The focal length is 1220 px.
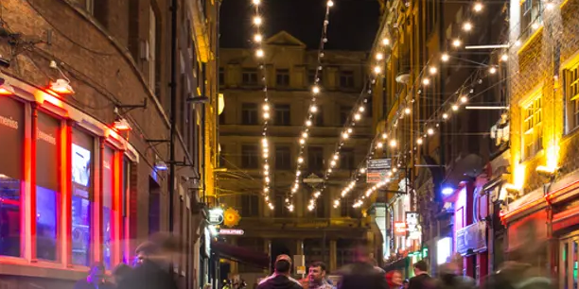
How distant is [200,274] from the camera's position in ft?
155

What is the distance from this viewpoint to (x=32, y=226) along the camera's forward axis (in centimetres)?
1591

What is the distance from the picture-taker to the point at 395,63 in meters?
62.2

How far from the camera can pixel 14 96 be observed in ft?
50.1

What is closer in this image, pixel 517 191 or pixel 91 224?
pixel 91 224

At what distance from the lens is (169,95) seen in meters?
30.8

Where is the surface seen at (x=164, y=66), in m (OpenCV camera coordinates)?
(-3.09, -1.93, 30.12)

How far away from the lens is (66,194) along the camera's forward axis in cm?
1754

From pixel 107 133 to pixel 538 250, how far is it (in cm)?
1380

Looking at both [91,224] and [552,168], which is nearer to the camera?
[91,224]

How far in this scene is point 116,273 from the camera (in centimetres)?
841

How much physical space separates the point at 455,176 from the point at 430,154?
957cm

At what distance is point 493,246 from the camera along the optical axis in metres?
32.8

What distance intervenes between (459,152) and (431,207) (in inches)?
266

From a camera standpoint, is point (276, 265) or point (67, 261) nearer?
point (276, 265)

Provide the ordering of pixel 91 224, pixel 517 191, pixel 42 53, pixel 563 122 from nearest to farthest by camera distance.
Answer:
pixel 42 53
pixel 91 224
pixel 563 122
pixel 517 191

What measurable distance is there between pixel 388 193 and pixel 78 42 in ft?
149

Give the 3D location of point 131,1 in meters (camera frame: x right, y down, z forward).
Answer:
(-3.02, -2.74, 23.28)

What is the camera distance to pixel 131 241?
20.7m

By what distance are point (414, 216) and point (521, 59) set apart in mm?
22603

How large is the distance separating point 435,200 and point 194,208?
996cm

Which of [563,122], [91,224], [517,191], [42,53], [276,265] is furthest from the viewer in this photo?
[517,191]

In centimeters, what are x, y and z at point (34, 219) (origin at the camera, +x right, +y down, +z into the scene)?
(-332, 98, 1602)
